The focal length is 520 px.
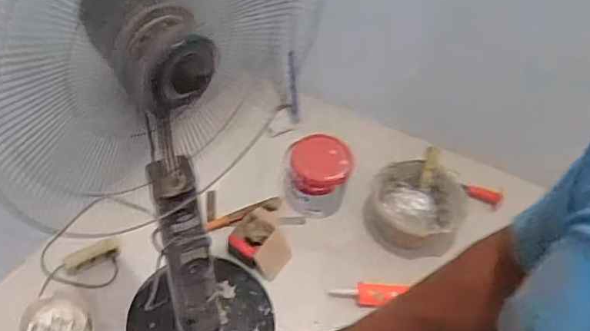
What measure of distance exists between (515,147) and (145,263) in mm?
1113

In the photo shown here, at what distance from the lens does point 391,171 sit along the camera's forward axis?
155.2 cm

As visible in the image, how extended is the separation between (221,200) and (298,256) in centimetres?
35.5

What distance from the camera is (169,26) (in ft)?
1.946

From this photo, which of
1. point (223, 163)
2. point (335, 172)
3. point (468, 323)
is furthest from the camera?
point (335, 172)

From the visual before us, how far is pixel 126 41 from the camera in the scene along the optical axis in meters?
0.580

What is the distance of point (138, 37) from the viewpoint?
0.581 meters

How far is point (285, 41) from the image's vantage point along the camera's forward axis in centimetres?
79.1

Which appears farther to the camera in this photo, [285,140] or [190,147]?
[285,140]

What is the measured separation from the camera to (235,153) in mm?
864

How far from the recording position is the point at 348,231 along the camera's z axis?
1.558 meters

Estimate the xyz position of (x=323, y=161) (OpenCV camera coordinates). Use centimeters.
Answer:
(7.5, -1.2, 152.8)

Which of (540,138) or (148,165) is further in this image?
(540,138)

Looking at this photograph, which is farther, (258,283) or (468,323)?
(258,283)

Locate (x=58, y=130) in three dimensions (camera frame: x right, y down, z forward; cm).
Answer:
(-27.5, -4.2, 56.6)

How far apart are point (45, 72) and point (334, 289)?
1.077 m

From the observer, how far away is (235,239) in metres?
1.445

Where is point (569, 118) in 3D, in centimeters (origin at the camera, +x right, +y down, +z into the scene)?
(74.1, -12.9, 155.8)

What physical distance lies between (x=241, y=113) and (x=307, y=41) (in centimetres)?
15.5

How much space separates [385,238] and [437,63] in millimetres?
514

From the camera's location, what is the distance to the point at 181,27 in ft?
1.981

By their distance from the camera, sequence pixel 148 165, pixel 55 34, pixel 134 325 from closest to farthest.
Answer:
1. pixel 55 34
2. pixel 148 165
3. pixel 134 325

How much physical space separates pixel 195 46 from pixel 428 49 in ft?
3.153
